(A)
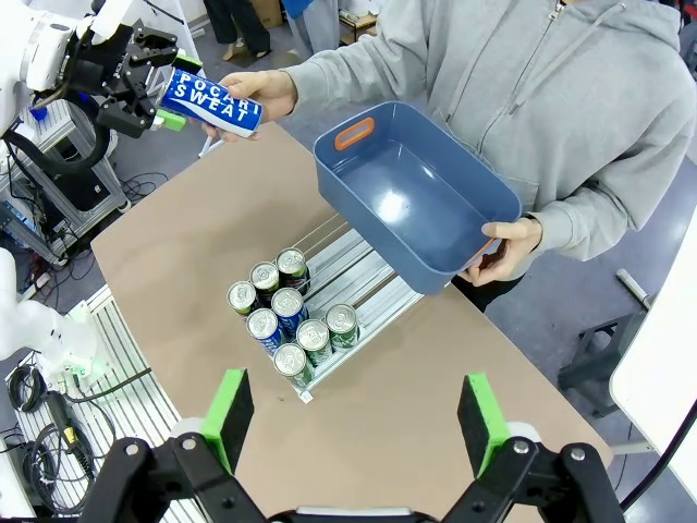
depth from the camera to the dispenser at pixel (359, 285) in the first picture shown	0.790m
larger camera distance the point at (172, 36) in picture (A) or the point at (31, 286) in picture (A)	The point at (31, 286) in picture (A)
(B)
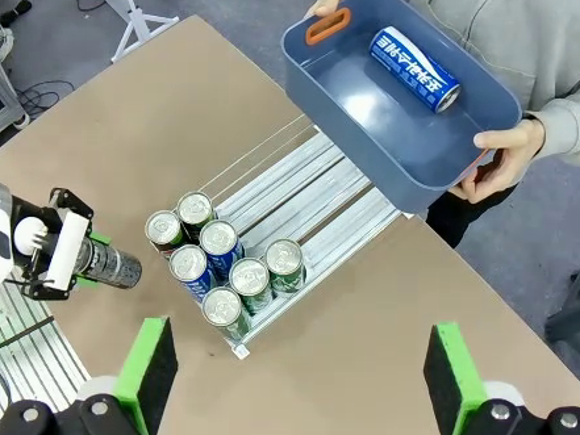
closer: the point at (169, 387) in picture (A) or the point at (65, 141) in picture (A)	The point at (169, 387) in picture (A)
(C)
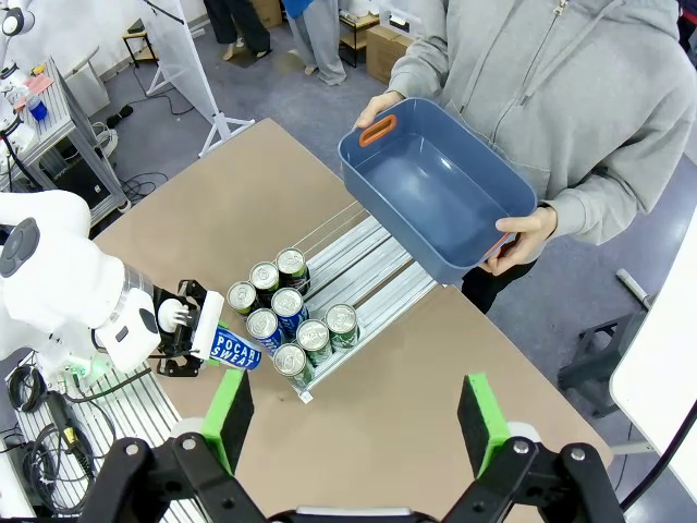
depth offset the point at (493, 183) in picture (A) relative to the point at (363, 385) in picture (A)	-0.146m
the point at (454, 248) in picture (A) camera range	0.604m
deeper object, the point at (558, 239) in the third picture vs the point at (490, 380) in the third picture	The point at (558, 239) in the third picture
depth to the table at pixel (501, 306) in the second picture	0.724m
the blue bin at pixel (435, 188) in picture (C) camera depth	0.660m
